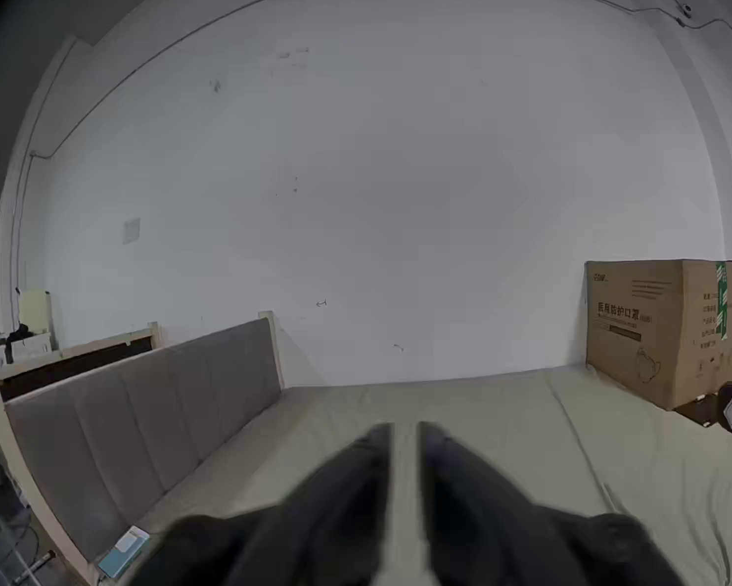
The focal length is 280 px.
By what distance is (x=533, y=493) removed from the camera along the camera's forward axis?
41.2 centimetres

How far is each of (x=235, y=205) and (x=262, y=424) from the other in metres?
1.04

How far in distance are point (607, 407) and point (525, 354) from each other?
0.51m

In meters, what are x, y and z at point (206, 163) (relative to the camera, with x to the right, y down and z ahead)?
(-0.910, -0.727, 1.340)

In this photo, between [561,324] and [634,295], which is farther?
[561,324]

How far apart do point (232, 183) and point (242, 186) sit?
0.239 feet

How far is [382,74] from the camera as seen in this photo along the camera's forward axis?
1.16 m

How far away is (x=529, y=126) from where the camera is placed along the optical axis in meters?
1.04

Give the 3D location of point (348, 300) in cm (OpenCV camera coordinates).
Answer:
(-7.6, 3.4, 124.8)

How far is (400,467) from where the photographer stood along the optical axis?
60.7 cm

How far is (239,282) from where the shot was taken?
4.381 feet

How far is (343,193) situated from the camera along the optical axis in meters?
1.23

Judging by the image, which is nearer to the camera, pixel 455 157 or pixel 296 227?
pixel 455 157

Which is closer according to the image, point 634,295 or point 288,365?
point 634,295

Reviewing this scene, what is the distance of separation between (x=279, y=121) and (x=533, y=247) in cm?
139.0

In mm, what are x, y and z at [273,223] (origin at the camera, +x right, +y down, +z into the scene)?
(-444, -332, 1289)

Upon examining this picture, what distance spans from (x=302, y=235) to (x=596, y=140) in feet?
5.12

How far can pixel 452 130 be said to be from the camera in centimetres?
112.0

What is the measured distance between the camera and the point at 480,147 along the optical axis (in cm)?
110.2

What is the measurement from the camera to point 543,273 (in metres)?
1.09

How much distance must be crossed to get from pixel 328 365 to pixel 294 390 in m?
0.20
